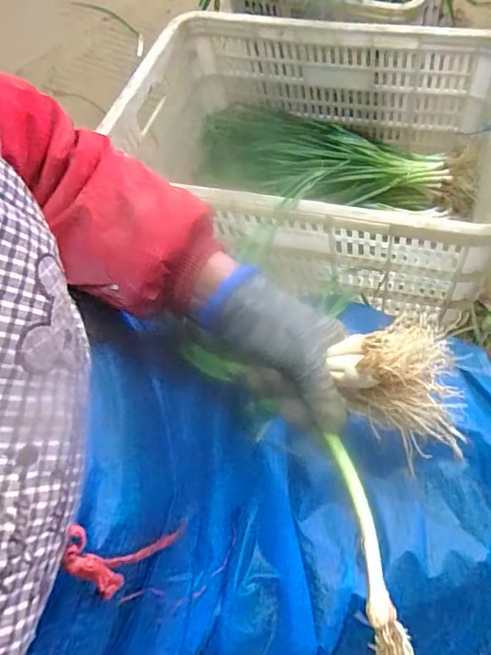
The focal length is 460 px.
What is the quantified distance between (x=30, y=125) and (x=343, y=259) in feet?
1.522

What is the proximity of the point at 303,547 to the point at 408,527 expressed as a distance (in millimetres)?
95

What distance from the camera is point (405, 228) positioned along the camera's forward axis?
0.534m

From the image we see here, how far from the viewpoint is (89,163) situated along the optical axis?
336 millimetres

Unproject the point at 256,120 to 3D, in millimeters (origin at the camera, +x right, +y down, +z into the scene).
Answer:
(29, -461, 948)

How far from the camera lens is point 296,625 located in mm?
409

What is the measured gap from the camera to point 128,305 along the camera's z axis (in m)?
0.340

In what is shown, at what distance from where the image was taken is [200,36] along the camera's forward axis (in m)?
0.836

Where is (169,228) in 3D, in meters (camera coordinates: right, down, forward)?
(-0.048, -0.072, 0.319)

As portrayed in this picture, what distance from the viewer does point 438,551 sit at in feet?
1.352

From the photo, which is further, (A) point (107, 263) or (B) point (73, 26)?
(B) point (73, 26)

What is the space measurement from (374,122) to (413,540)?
31.73 inches

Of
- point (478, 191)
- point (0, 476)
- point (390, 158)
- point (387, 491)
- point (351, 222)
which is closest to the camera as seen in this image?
point (0, 476)

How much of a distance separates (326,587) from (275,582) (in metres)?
0.043

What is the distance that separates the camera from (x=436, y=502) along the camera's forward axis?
43.1 cm

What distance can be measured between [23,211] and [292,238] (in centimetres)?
48.4

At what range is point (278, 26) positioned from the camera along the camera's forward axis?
75.5cm

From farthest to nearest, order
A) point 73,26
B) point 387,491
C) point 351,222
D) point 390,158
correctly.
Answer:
1. point 73,26
2. point 390,158
3. point 351,222
4. point 387,491

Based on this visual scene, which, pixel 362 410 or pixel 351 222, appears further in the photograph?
pixel 351 222

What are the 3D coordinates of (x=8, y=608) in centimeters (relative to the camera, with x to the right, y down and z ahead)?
(-8.2, 9.9, 21.2)

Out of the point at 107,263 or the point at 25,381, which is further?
the point at 107,263

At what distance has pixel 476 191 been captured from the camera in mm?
748

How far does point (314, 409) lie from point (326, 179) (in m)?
0.653
